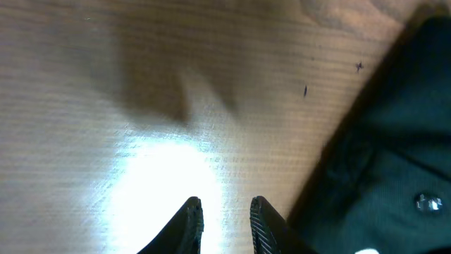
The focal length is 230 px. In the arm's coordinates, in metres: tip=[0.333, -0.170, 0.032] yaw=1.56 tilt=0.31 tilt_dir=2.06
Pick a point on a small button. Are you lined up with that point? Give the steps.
Small button: at (428, 202)
Where the gripper would land: (206, 164)
Gap right in the picture ~ 0.136 m
Gap up in the picture ~ -0.027 m
Picture right, in the arm's axes = (cos(yaw), sin(yaw)) = (cos(1.56), sin(1.56)) = (0.011, 1.000)
Picture up, in the arm's axes = (-sin(yaw), cos(yaw)) = (-1.000, 0.011)
Move = gap right * picture right + gap up * picture up = 0.136 * (0.011, 1.000) + (-0.027) * (-1.000, 0.011) = (0.028, 0.136) m
Target = tip + move = (0.333, -0.170) + (0.028, 0.136) = (0.361, -0.034) m
Length of the move = sqrt(0.028**2 + 0.136**2) = 0.139 m
Lined up (within 0.02 m)? 0.139 >= 0.02, so no
